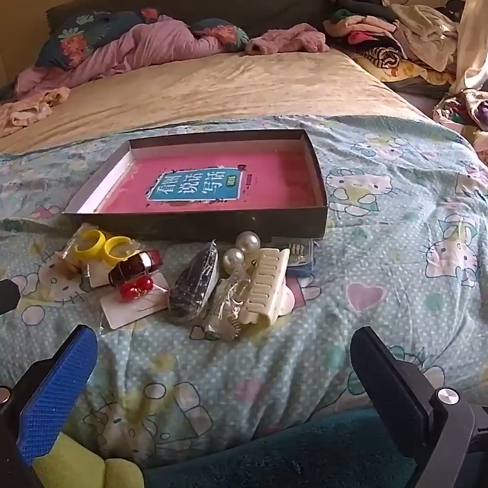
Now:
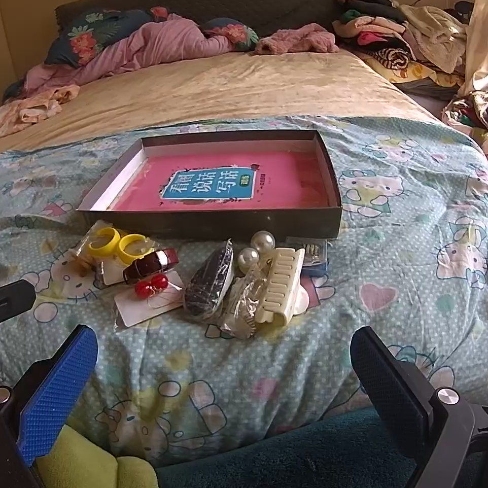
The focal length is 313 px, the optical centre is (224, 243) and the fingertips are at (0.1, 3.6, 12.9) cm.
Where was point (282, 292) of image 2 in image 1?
[266, 293]
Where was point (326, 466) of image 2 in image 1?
[311, 469]
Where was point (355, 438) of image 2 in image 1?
[341, 440]
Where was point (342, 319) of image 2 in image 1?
[328, 320]
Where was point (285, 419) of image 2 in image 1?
[271, 421]
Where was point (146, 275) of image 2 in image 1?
[130, 277]
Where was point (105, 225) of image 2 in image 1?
[91, 227]
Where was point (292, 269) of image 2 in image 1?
[276, 269]
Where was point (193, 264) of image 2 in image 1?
[178, 266]
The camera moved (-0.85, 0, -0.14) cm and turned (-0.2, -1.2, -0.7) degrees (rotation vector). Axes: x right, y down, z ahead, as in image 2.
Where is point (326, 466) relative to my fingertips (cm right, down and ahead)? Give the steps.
Match in image 1: (311, 469)
Lens distortion: too large to triangulate
Estimated depth ≈ 14.9 cm
Right of the camera ≈ 6.3 cm
Down from the camera ≈ 13.8 cm
Offset = (right, down, depth) − fingertips = (6.3, 13.8, 14.9) − (0.1, 3.6, 12.9) = (6.2, 10.2, 2.0) cm
Between the fingers? no
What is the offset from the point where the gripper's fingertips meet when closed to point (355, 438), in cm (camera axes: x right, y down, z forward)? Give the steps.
Match in image 1: (341, 440)
Lens distortion: too large to triangulate
Estimated depth ≈ 16.2 cm
Right of the camera ≈ 8.6 cm
Down from the camera ≈ 12.8 cm
Offset = (right, down, depth) − fingertips = (8.6, 12.8, 16.2) − (0.1, 3.6, 12.9) = (8.5, 9.2, 3.3) cm
Between the fingers? no
